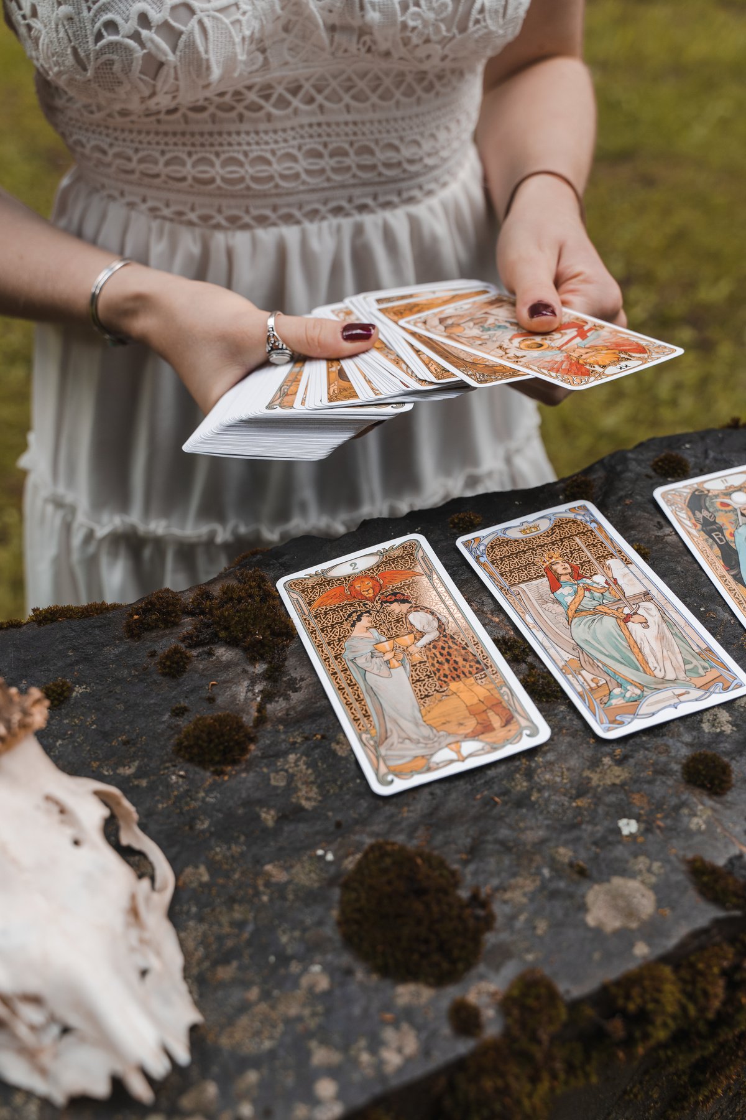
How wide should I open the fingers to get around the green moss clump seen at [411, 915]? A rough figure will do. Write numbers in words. Six centimetres.
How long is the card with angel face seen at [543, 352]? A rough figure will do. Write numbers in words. Fifteen centimetres.
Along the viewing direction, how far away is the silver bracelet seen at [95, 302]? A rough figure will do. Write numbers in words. Sixty-three centimetres.
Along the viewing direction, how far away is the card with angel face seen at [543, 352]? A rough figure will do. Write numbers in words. Sixty-one centimetres.
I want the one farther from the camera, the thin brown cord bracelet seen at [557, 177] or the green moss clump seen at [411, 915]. The thin brown cord bracelet.
